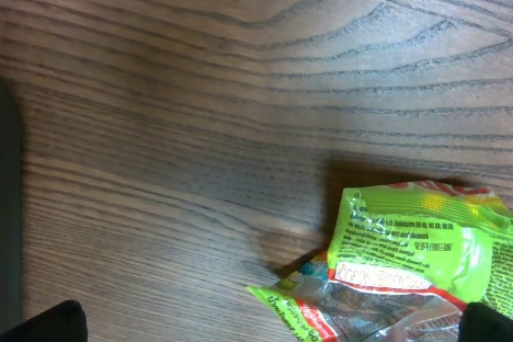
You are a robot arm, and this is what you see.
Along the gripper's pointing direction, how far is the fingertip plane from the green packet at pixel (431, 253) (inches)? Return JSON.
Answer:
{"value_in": 2.4}
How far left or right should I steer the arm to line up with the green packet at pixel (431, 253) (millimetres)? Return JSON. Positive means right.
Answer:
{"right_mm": 75}
